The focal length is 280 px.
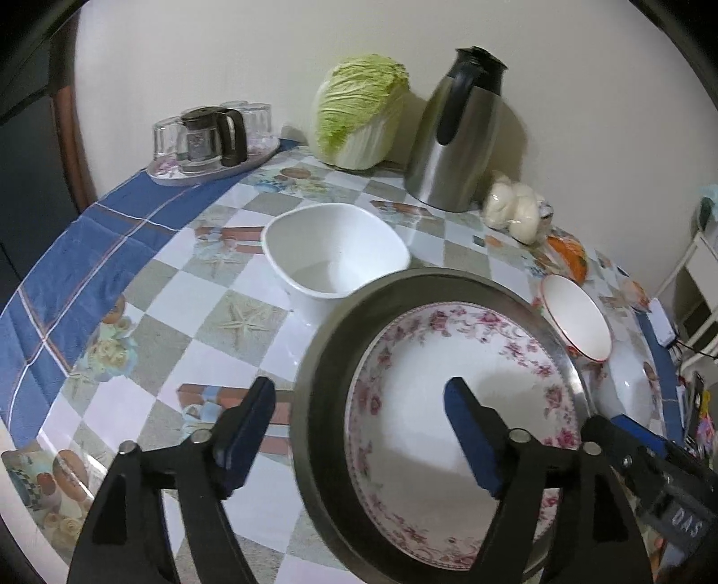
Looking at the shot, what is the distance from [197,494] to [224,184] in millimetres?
420

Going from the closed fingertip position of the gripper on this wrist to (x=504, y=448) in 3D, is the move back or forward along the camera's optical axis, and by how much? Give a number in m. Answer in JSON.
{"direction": "back", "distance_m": 0.064}

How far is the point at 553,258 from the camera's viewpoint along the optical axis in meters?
0.392

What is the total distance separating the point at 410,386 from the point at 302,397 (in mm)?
74

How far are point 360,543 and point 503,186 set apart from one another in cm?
46.8

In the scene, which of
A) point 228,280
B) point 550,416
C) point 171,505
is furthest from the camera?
point 228,280

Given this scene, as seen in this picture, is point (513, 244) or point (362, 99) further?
point (513, 244)

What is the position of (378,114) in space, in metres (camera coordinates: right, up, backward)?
(0.031, 0.287, -0.334)

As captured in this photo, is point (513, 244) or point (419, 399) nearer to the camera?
point (419, 399)

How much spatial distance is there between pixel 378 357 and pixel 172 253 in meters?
0.256

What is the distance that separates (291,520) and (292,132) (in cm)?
63.9

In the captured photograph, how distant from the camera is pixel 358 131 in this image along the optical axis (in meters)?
0.352

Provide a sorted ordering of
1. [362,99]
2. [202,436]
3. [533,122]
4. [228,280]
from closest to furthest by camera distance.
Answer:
[202,436] < [228,280] < [362,99] < [533,122]

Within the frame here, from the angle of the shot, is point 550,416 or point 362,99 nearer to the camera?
point 550,416

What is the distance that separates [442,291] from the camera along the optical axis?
0.191m

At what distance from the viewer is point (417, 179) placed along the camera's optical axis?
1.306ft

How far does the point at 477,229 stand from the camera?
386mm

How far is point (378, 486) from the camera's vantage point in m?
0.124

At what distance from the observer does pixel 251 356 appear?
203 millimetres

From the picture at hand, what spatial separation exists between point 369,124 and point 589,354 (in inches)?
16.58

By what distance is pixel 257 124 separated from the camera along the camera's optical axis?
1.373 ft

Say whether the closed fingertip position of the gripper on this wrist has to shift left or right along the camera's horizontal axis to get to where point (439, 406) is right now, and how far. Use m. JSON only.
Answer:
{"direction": "right", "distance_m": 0.053}

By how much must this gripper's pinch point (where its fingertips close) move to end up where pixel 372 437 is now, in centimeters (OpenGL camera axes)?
(0.8, -3.6, -1.0)

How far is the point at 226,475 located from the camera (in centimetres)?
6.0

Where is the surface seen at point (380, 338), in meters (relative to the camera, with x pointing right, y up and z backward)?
(0.013, -0.017, -0.159)

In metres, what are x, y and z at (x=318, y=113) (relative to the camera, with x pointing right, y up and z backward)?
(-0.060, 0.297, -0.340)

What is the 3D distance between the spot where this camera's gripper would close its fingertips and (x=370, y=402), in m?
0.028
